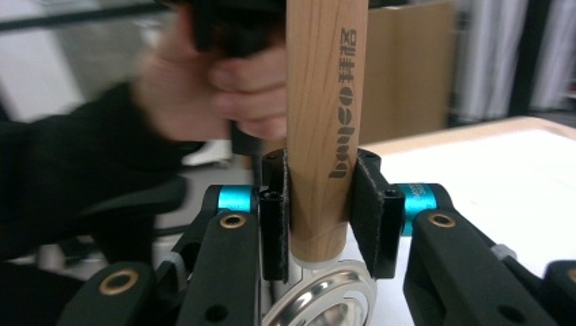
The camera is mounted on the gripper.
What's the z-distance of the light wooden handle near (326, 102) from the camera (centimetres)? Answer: approx. 8.9 cm
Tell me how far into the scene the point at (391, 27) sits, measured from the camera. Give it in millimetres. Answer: approx. 1749 mm
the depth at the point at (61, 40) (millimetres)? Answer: approx. 1995 mm
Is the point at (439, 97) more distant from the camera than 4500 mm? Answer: nope
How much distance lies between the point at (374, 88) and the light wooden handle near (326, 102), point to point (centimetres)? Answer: approx. 193.0 cm
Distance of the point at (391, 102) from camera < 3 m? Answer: yep
